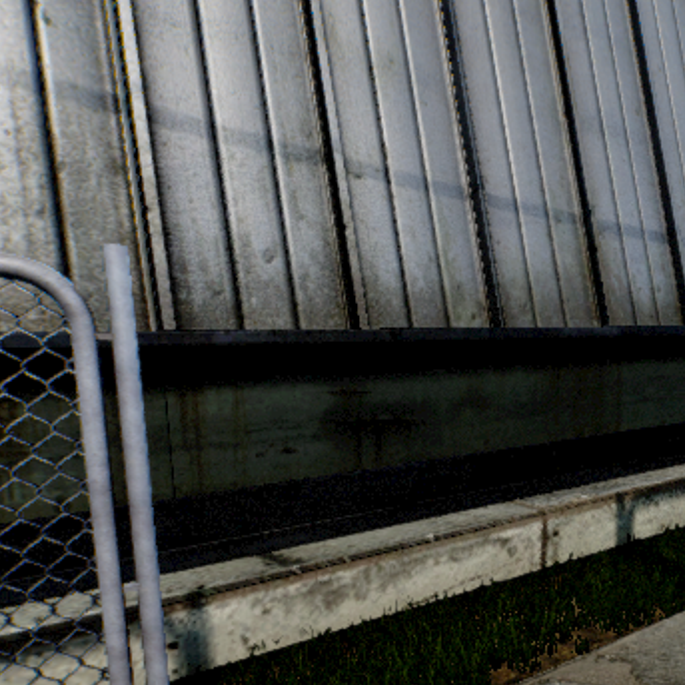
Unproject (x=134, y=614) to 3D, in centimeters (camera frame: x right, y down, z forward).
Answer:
(-114, 154, 366)

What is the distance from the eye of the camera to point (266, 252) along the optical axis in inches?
200

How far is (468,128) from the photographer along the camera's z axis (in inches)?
242

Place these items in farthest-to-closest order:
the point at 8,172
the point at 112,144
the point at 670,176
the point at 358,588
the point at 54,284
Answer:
1. the point at 670,176
2. the point at 112,144
3. the point at 8,172
4. the point at 358,588
5. the point at 54,284

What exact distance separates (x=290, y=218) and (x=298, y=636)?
308cm

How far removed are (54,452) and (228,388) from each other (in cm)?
114

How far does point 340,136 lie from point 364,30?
3.55 ft

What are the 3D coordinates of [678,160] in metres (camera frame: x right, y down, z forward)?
(4.18, -2.24, 7.72)

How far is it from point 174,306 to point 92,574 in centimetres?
182

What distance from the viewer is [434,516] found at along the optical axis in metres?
5.03

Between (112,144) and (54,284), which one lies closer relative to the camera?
(54,284)

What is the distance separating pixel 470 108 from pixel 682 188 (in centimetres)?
331

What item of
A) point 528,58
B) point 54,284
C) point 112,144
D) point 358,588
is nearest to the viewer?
point 54,284

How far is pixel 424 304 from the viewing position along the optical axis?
220 inches

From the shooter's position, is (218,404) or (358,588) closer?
(358,588)

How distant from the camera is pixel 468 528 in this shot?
15.3 ft

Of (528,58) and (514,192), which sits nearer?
(514,192)

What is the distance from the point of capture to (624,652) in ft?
11.3

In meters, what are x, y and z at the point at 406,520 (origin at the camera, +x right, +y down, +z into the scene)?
(0.51, 1.42, 4.91)

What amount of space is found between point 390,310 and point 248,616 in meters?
2.65

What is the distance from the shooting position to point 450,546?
4585 millimetres

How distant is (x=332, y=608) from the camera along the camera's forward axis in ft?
13.7

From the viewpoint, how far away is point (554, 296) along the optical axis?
6.27 meters
